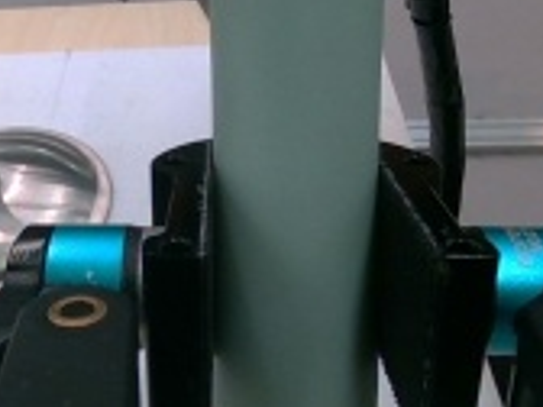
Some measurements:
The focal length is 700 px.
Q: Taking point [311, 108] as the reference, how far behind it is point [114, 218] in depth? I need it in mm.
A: Approx. 340 millimetres.
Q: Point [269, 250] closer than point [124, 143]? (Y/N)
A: Y.
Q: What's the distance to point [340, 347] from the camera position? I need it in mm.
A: Approx. 91 millimetres.
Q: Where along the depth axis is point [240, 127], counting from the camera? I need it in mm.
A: Approx. 87 millimetres.
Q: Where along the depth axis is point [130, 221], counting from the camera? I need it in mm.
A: Approx. 425 millimetres.
